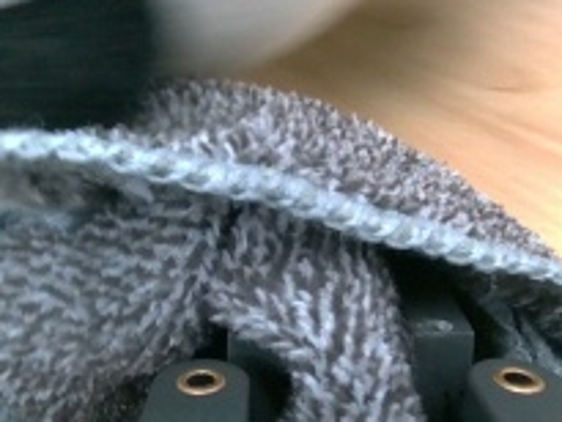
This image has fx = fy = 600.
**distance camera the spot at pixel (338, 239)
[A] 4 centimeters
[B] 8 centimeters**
B

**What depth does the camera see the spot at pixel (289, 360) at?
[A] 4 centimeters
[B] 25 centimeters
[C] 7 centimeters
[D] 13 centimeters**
C

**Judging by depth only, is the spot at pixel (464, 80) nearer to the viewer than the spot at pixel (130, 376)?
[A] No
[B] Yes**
A

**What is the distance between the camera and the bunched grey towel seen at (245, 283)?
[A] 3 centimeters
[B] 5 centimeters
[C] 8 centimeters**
C

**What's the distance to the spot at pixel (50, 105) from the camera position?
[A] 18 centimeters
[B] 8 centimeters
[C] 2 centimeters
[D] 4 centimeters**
B

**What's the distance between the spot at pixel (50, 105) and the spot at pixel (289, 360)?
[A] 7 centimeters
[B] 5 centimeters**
B

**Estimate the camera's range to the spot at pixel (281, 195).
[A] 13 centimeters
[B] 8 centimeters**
B

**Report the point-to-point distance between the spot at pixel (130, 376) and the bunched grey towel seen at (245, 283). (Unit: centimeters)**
2 centimeters

